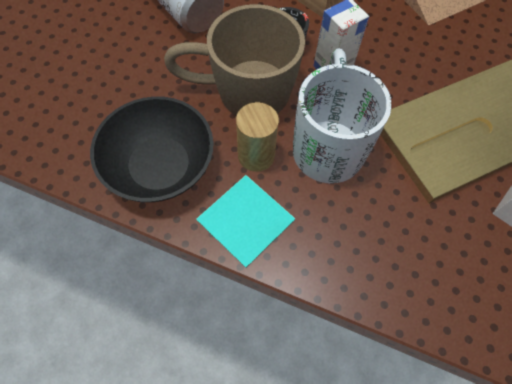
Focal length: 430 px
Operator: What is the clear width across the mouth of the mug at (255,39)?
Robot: Approximately 0.075 m.
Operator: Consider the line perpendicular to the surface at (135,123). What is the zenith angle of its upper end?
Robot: Approximately 53°.
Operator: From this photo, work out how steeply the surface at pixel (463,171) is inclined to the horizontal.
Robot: Approximately 0°.
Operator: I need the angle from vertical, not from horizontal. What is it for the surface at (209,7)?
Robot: Approximately 0°.
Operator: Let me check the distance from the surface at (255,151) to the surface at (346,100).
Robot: Approximately 0.095 m.
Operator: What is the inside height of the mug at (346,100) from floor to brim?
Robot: Approximately 0.072 m.
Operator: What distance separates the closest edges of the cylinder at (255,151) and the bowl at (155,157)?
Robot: Approximately 0.020 m.
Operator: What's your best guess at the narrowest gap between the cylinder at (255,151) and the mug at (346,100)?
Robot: Approximately 0.015 m.
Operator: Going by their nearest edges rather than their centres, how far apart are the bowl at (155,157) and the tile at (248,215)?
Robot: Approximately 0.024 m.
